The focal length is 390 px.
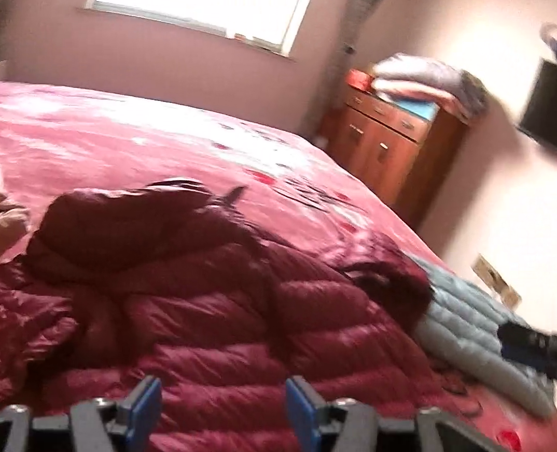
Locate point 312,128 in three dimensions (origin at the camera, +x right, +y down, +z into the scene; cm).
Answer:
(25.3, -69.7, 269.6)

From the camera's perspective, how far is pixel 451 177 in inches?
75.95

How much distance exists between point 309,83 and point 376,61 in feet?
1.658

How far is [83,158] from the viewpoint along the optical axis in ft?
2.287

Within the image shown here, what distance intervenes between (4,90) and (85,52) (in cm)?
113.7

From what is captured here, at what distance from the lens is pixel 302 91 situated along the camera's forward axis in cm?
258.7

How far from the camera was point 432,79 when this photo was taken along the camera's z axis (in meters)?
1.714

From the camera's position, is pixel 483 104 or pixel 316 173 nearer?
pixel 316 173

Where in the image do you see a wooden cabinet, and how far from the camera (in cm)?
(383, 137), 206.5 cm

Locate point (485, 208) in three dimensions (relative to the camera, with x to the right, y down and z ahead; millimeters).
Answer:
(1009, -122, 1712)

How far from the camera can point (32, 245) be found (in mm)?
361

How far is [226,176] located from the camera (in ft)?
2.810

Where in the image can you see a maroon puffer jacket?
(202,304)

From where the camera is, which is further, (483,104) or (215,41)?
(215,41)

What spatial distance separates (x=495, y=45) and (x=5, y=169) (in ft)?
7.239

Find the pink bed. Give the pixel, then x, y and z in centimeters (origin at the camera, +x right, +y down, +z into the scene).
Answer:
(123, 137), at (-36.6, -22.6, 88.0)

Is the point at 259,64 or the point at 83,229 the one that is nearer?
the point at 83,229

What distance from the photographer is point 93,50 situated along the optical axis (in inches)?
80.05

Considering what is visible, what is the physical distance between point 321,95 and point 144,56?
3.896 feet

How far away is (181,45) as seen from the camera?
7.278 ft
